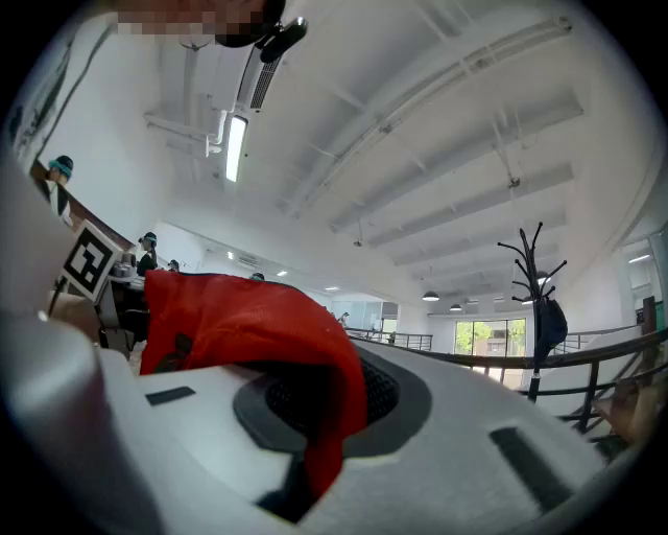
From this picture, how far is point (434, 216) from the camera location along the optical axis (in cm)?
338.7

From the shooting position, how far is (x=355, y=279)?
4917 mm

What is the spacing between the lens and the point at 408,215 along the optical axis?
3.546 meters

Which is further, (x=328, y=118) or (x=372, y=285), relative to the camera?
(x=372, y=285)

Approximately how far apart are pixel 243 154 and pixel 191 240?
5663 millimetres

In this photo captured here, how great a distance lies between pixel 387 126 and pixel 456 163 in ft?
4.108

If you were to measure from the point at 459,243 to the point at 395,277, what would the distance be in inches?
101.23

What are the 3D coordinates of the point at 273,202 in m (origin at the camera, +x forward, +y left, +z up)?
(3.512, 1.478, 1.484)

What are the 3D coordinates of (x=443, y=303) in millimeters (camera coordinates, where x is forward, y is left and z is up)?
(6602, -5165, -1907)

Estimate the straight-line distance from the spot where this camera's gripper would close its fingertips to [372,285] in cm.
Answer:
532.8

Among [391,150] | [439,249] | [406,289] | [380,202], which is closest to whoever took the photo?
[391,150]

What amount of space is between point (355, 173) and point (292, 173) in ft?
3.843

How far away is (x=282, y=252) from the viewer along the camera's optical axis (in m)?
3.781

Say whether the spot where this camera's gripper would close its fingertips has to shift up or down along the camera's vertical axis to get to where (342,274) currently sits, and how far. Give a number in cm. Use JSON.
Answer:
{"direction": "down", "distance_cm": 25.9}

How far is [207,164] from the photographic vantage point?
2391mm

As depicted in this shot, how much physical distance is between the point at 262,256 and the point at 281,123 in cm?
272.6

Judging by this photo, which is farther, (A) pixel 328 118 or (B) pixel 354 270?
(B) pixel 354 270

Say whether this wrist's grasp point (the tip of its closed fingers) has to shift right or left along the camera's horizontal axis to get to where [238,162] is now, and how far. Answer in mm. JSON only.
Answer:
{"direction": "left", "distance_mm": 1384}

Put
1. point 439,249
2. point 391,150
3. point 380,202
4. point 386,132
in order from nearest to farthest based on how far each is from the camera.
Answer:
point 386,132 → point 391,150 → point 380,202 → point 439,249

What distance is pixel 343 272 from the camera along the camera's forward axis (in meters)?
4.704

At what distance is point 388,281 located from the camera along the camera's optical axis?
18.494 feet

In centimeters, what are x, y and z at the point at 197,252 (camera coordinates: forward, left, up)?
(596.1, 640.2, 53.5)

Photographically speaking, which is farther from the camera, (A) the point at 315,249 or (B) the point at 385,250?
(B) the point at 385,250

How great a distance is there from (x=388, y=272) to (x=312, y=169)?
439.8 centimetres

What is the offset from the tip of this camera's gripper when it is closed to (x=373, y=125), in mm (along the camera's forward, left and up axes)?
(1493, -486, 1806)

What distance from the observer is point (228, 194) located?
3.142m

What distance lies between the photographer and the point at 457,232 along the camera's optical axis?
139.63 inches
